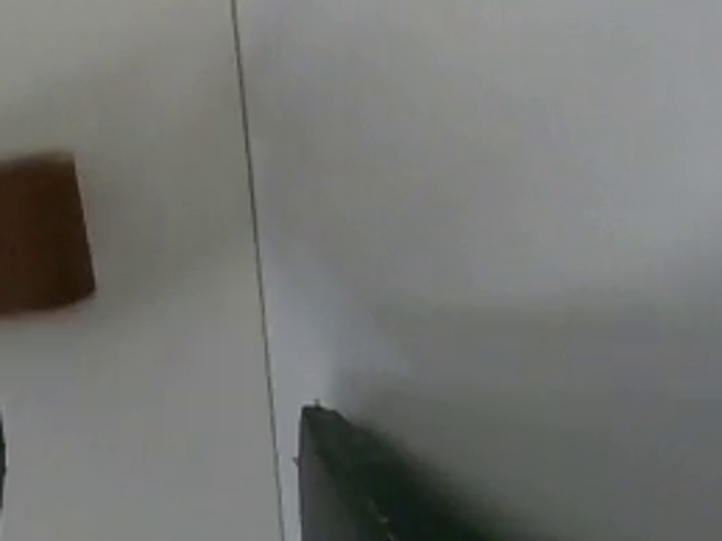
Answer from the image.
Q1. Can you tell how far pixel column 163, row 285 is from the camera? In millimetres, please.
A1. I'd say 149 mm.

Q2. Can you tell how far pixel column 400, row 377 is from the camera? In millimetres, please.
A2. I'd say 123 mm.

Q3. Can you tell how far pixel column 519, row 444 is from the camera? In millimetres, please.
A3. I'd say 103 mm.

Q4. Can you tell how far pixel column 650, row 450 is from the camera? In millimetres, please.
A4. I'd say 88 mm.

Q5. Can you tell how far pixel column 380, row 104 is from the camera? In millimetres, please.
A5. I'd say 112 mm.

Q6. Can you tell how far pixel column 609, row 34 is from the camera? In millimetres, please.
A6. I'd say 81 mm.

